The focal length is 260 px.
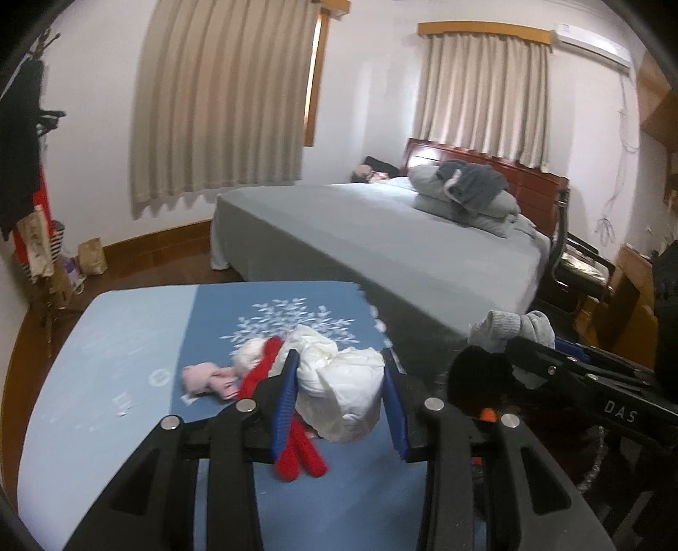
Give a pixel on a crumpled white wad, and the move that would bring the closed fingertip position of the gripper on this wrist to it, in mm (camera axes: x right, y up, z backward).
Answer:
(343,394), offset (2, -5, 38)

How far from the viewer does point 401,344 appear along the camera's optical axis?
0.698m

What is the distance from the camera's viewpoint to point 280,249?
3.474 feet

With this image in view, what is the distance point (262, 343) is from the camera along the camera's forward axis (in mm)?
311

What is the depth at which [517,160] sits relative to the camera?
5.670 feet

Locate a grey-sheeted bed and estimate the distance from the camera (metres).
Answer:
[381, 237], 0.971 metres

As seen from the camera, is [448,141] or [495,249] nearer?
[495,249]

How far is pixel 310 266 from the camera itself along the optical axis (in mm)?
928

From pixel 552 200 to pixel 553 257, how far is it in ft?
2.524

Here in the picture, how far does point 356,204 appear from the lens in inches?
56.25

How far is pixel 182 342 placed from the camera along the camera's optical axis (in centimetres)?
33.8

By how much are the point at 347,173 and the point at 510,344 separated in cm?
301.1

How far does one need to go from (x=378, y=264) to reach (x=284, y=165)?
1825 millimetres

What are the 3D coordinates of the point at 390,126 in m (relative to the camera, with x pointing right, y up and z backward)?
(0.624, 1.955, -2.633)

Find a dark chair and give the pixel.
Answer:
(581,271)

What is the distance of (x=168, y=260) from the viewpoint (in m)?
1.654

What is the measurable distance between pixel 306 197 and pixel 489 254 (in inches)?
41.66

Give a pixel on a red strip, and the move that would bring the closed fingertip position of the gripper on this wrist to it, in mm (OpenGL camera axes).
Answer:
(298, 454), offset (-38, -126, -84)

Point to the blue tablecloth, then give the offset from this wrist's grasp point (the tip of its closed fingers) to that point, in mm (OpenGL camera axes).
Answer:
[126,339], offset (-344, -47, -182)

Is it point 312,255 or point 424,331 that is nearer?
point 424,331

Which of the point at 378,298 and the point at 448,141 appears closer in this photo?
the point at 378,298

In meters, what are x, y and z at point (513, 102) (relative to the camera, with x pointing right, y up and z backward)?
(1.614, 1.718, -1.498)
